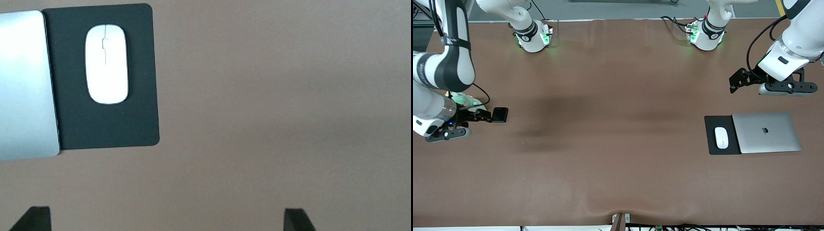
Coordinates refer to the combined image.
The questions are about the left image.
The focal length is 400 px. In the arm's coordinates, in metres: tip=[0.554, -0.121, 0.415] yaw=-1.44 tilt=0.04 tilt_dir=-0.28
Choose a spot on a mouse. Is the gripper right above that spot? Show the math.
Mouse: pixel (108, 64)
Where the gripper would land: (181, 106)
Error right in the image ≈ -0.103 m
Error up in the image ≈ 0.063 m
Image right, in the arm's axes = (cos(yaw), sin(yaw)) = (cos(-1.44), sin(-1.44)) = (0.130, -0.991)
Image up, in the arm's axes = (-sin(yaw), cos(yaw)) = (0.991, 0.130)
Move = error right * image right + error up * image up = -0.103 * (0.130, -0.991) + 0.063 * (0.991, 0.130) = (0.049, 0.110) m
Goal = tip + move = (0.554, -0.121) + (0.049, 0.110) = (0.603, -0.011) m
Length of the move = sqrt(0.049^2 + 0.110^2) = 0.120 m
Lined up (within 0.02 m)? 0.120 >= 0.02, so no
